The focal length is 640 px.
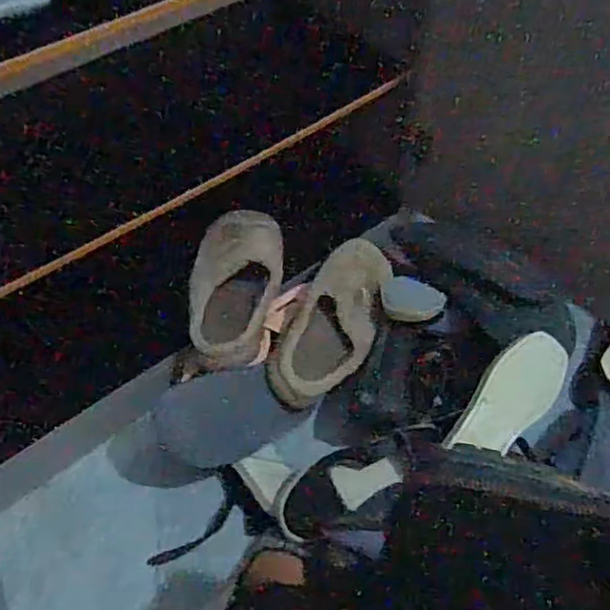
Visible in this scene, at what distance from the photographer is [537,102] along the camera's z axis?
810 mm

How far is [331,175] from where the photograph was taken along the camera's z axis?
0.905 metres

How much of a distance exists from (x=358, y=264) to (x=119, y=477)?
0.434 meters

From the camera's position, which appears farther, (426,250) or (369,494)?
(426,250)

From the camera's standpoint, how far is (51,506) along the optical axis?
84.4 centimetres

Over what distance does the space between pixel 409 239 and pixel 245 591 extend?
1.656 feet

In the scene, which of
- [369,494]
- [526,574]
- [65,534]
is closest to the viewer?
[526,574]

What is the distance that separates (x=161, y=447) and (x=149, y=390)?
7.8 centimetres

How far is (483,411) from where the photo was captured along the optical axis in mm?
738

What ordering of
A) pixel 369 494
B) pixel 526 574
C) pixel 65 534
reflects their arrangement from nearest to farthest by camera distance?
pixel 526 574 → pixel 369 494 → pixel 65 534

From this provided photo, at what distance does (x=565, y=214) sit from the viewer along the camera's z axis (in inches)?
32.60

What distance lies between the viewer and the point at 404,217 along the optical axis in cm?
90.6

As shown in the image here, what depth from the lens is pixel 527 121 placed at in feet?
2.700

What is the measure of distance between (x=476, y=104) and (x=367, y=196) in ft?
0.614

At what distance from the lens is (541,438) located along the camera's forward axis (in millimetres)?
844

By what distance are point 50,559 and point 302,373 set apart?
1.275 feet

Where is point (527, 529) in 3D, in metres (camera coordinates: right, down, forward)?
(0.146, 0.146, 0.411)

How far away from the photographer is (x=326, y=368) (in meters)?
0.861

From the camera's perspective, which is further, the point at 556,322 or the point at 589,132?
the point at 556,322

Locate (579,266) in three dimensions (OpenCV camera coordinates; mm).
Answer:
(368, -52, 849)

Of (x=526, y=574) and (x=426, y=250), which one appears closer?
(x=526, y=574)

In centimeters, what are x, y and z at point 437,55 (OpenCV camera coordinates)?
(17.4, -32.6, 84.8)

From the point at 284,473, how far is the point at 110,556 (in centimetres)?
24.5
